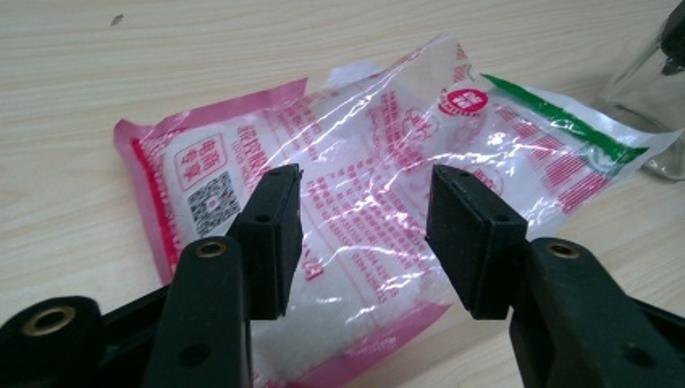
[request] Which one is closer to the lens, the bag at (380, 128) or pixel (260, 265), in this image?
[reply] Pixel (260, 265).
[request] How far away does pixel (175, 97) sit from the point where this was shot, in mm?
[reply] 212 mm.
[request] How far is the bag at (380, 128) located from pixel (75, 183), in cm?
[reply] 15.0 cm.
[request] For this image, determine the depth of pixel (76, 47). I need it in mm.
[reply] 226 mm.
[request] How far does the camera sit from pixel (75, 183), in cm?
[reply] 16.9 cm.
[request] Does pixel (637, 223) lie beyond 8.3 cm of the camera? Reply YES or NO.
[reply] YES.
